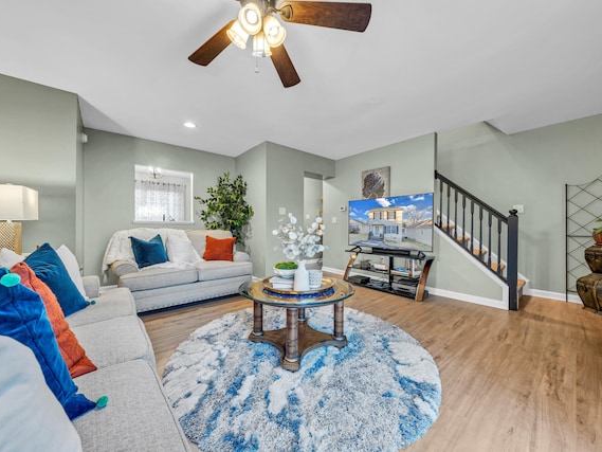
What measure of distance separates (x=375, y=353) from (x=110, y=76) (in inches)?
133

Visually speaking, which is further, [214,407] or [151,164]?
[151,164]

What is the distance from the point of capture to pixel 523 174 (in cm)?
371

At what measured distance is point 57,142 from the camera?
255 cm

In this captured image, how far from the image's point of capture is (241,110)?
299cm

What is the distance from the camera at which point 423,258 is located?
3.36m

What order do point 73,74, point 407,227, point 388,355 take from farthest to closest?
point 407,227, point 73,74, point 388,355

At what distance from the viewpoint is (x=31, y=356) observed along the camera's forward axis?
0.52 m

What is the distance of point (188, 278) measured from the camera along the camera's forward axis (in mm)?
2997

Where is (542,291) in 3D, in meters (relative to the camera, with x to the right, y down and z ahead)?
(3.37, 0.92, 3.54)

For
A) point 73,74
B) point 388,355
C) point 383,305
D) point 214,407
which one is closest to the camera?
point 214,407

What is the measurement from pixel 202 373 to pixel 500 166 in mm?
4743

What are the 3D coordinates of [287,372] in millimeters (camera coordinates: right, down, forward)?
(-94, 976, 1660)

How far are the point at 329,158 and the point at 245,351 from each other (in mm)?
4094

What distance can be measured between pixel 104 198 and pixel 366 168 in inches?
168

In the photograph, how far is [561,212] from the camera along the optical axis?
343 cm

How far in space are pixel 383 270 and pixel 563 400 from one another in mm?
2489

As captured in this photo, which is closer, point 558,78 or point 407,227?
point 558,78

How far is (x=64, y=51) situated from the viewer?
1.97 m

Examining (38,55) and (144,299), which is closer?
(38,55)

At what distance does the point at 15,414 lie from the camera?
16.3 inches

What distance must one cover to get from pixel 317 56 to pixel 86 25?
1678 millimetres

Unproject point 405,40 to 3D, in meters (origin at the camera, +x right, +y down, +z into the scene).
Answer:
(0.78, -1.38, 1.87)
